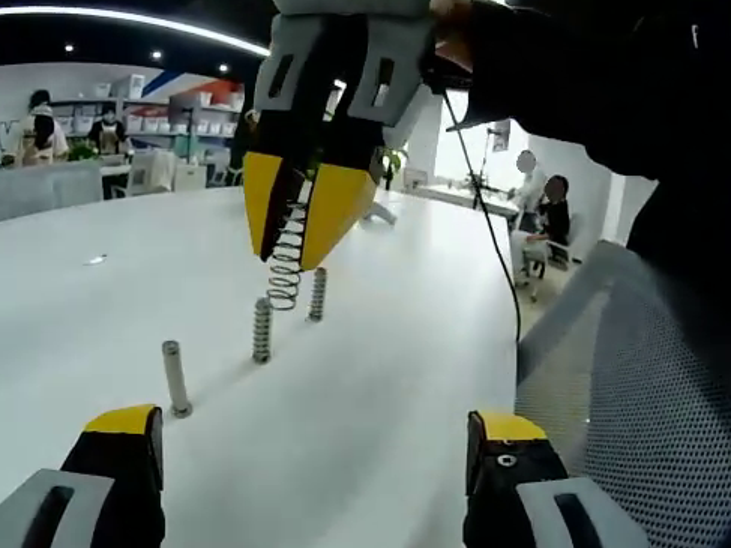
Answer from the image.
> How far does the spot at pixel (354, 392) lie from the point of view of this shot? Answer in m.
0.247 metres
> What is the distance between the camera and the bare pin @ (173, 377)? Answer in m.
0.170 metres
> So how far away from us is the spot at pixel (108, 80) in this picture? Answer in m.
2.982 metres
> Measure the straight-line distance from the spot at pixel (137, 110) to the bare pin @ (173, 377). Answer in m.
5.374 metres
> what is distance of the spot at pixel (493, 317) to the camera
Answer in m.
0.426 metres
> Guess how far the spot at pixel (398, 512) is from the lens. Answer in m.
0.147 metres
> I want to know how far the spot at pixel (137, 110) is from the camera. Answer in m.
3.490 metres
